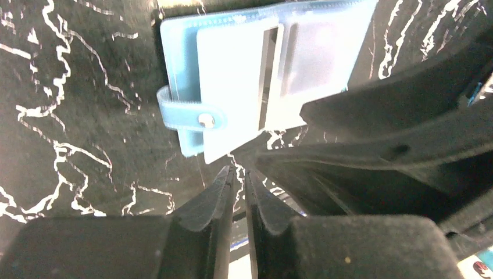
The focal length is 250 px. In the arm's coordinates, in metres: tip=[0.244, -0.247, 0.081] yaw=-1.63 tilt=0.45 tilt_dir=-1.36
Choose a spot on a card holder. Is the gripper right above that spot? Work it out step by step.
Card holder: at (259, 60)
Going straight down, the gripper lands at: (203, 112)
Gap right in the picture: about 0.038 m
Gap up in the picture: about 0.040 m
Picture right, in the arm's axes = (cos(yaw), sin(yaw)) = (cos(-1.63), sin(-1.63)) = (-0.059, -0.998)
Picture up, in the arm's axes = (-sin(yaw), cos(yaw)) = (0.998, -0.059)
Move = gap right * picture right + gap up * picture up = 0.038 * (-0.059, -0.998) + 0.040 * (0.998, -0.059) = (0.038, -0.040) m
New position = tip + move = (0.244, -0.247) + (0.038, -0.040) = (0.282, -0.287) m
Length of the move = sqrt(0.038^2 + (-0.040)^2) = 0.055 m
Lined up (within 0.02 m)? 0.055 >= 0.02, so no
